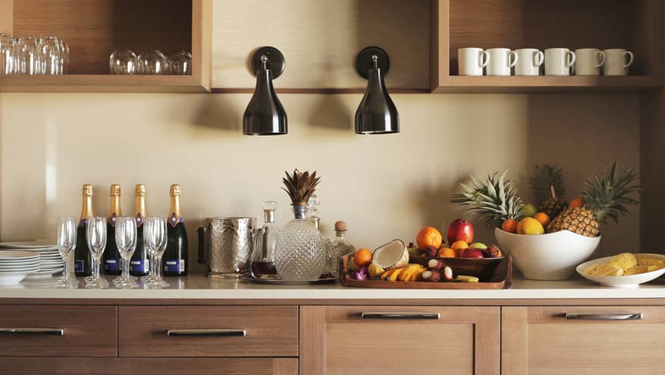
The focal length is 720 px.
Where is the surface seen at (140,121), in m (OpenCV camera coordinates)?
(-0.73, -0.25, 2.72)

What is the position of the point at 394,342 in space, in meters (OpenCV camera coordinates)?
(0.19, 0.46, 2.14)

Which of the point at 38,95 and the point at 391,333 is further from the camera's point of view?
the point at 38,95

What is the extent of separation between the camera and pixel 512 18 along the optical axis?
8.84ft

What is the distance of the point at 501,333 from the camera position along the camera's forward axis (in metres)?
2.13

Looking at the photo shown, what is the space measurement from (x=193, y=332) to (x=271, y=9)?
1259 mm

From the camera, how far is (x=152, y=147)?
2.72m

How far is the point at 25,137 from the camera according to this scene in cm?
272

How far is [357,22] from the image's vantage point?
106 inches

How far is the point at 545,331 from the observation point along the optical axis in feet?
7.00

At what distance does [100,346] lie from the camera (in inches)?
84.0

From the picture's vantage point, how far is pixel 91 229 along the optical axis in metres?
2.27

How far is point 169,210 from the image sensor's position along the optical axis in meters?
2.69

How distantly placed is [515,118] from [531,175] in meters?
0.22

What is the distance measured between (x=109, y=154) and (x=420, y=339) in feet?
4.52

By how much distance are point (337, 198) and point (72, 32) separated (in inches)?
46.4

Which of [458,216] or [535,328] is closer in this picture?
[535,328]

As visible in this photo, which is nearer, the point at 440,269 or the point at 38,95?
the point at 440,269

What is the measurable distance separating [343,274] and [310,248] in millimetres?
152

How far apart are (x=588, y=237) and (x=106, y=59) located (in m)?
1.84

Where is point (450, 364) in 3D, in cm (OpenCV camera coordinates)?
(35, 53, 214)
